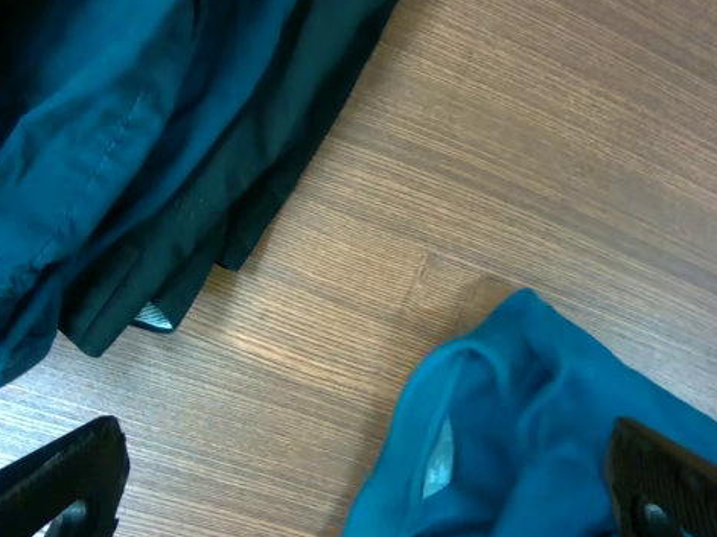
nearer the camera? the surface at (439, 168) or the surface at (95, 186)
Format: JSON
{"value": "surface at (95, 186)"}

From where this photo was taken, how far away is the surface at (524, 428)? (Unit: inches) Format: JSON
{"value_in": 11.8}

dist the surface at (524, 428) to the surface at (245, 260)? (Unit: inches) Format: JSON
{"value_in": 7.7}

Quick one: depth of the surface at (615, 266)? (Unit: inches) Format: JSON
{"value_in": 12.7}

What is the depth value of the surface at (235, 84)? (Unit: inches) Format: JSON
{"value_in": 8.6}

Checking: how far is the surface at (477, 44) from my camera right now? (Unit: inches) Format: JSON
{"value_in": 12.2}

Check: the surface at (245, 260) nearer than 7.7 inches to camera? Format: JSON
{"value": false}

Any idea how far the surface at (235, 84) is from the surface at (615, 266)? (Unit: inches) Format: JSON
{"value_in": 10.2}

